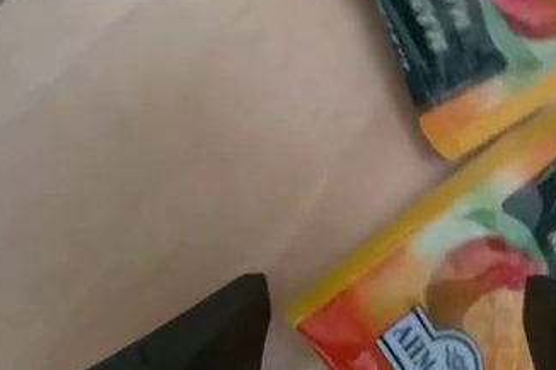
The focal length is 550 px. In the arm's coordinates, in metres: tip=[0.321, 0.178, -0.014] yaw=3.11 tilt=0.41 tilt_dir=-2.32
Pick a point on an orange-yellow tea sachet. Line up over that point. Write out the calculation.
Orange-yellow tea sachet: at (408, 323)
Going straight down, the gripper lands at: (398, 304)
Error right in the image ≈ -0.001 m
Error up in the image ≈ -0.002 m
Image right, in the arm's axes = (cos(yaw), sin(yaw)) = (cos(3.11), sin(3.11)) = (-1.000, 0.032)
Image up, in the arm's axes = (-sin(yaw), cos(yaw)) = (-0.032, -1.000)
Move = error right × image right + error up × image up = -0.001 × (-1.000, 0.032) + (-0.002) × (-0.032, -1.000) = (0.001, 0.002) m
New position = tip + move = (0.321, 0.178) + (0.001, 0.002) = (0.322, 0.180) m
Distance to move = √(0.001² + 0.002²) = 0.002 m
Lined up to begin with (within 0.02 m)? 0.002 < 0.02, so yes
